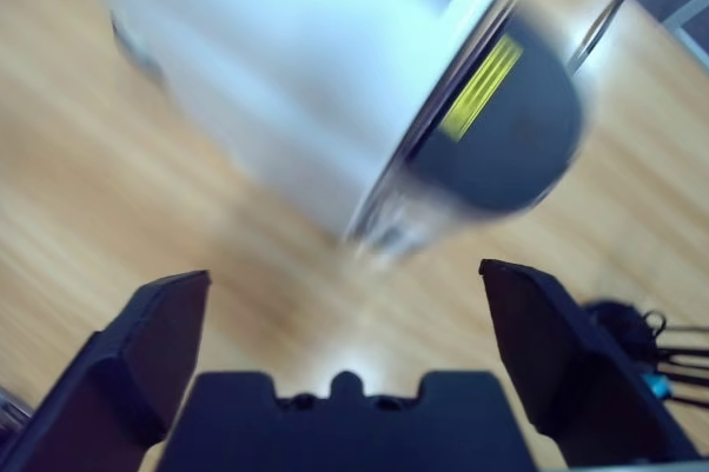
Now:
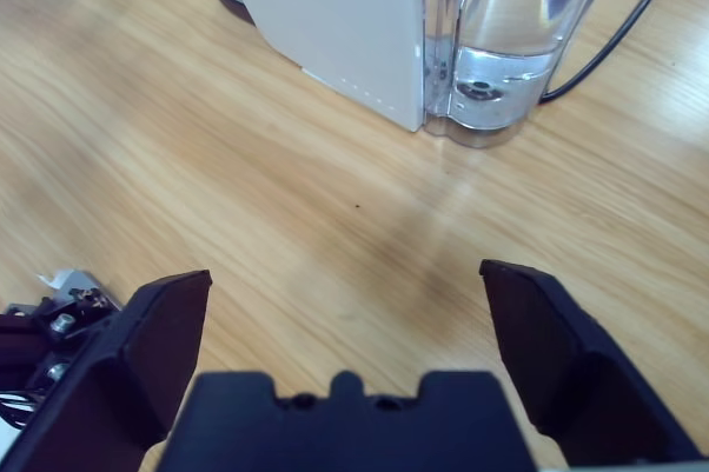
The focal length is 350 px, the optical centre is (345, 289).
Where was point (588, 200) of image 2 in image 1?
[467, 308]
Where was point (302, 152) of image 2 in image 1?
[235, 250]
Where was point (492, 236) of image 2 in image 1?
[402, 335]
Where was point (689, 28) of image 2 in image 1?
hidden
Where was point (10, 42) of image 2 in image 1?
out of view
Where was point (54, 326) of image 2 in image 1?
out of view
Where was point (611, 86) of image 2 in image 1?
hidden
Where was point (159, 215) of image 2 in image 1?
[71, 310]
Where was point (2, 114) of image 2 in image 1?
out of view
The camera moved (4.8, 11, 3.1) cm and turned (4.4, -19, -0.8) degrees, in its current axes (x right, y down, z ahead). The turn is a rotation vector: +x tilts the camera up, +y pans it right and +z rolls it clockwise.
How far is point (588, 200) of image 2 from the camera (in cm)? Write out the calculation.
In image 1: (467, 308)
Lens distortion: small
Corrected for the turn = (467, 308) rotated by (-4.4, 19, 0.8) degrees = (622, 345)
Shift in y = 345 - 200 = 145 px
Pixels from centre = 345 - 289 = 56 px
Depth = (focal length · move down - pixels from centre · move ahead) / shift = (350 · 11 - 56 · 3.1) / 145 = (3850 - 173.6) / 145 = 3676.4 / 145 = 25.4 cm
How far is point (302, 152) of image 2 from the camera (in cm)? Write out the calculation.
In image 1: (235, 250)
Lens distortion: small
Corrected for the turn = (235, 250) rotated by (-4.4, 19, 0.8) degrees = (355, 278)
Shift in y = 278 - 152 = 126 px
Pixels from centre = 278 - 289 = -11 px
Depth = (focal length · move down - pixels from centre · move ahead) / shift = (350 · 11 - (-11) · 3.1) / 126 = (3850 - (-34.1)) / 126 = 3884.1 / 126 = 30.8 cm
